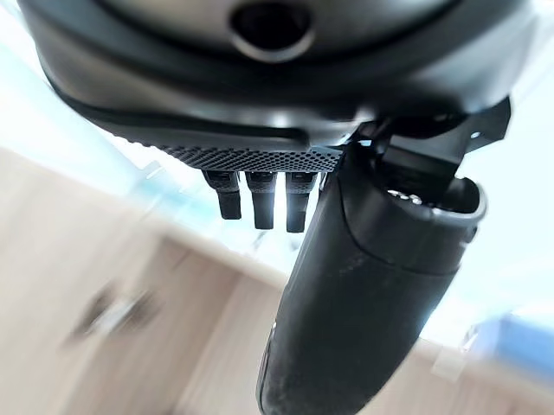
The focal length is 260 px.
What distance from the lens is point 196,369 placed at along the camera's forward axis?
0.486 meters

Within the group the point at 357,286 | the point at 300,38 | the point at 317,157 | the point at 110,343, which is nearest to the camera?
the point at 300,38

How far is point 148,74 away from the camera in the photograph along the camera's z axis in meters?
0.046

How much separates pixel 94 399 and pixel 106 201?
0.226m

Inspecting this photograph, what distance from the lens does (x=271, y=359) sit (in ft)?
0.318

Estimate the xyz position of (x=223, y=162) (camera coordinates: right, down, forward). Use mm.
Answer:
(-23, -18, 89)

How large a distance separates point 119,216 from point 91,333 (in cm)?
12.4

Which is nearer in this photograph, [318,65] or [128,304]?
[318,65]

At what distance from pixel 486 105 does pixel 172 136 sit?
6.8 centimetres

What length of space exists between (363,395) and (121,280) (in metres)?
0.296

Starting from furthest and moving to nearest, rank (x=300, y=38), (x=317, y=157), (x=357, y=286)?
(x=317, y=157), (x=357, y=286), (x=300, y=38)

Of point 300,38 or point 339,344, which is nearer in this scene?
point 300,38

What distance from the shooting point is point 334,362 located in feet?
0.238

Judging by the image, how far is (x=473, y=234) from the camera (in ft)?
0.182

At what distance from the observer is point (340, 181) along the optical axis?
0.200 ft

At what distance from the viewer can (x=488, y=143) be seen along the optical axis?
60mm

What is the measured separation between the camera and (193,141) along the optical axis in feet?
0.212

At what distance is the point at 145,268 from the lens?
309 mm

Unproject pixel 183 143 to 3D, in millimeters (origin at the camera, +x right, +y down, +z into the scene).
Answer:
(-27, -19, 66)

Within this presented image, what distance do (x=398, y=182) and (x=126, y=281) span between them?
32.2 cm

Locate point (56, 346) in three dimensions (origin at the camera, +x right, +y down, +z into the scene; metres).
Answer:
(-0.221, 0.123, 0.245)

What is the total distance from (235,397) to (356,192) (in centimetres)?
54.9

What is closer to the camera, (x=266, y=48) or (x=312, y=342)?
(x=266, y=48)
